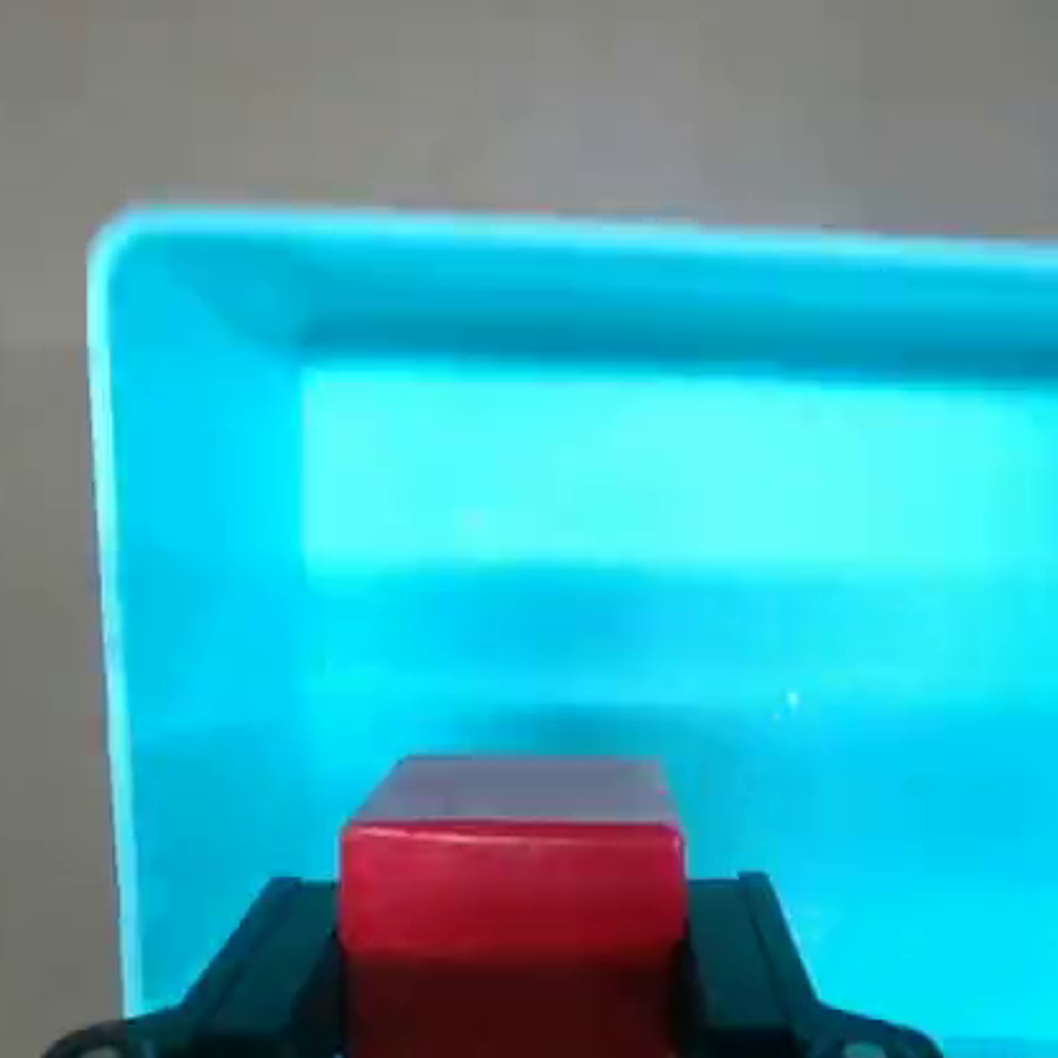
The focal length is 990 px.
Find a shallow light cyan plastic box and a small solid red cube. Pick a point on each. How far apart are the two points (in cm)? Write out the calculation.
Shallow light cyan plastic box: pixel (195, 618), depth ≈ 23.1 cm
Small solid red cube: pixel (511, 947), depth ≈ 12.3 cm
Difference in the image plane ≈ 9.1 cm
Depth difference = 23.1 - 12.3 = 10.8 cm
Distance = √(difference in the image plane² + depth difference²) = √(9.1² + 10.8²) = 14.1 cm
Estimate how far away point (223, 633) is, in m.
0.247
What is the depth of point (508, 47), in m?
0.265
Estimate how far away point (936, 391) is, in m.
0.280
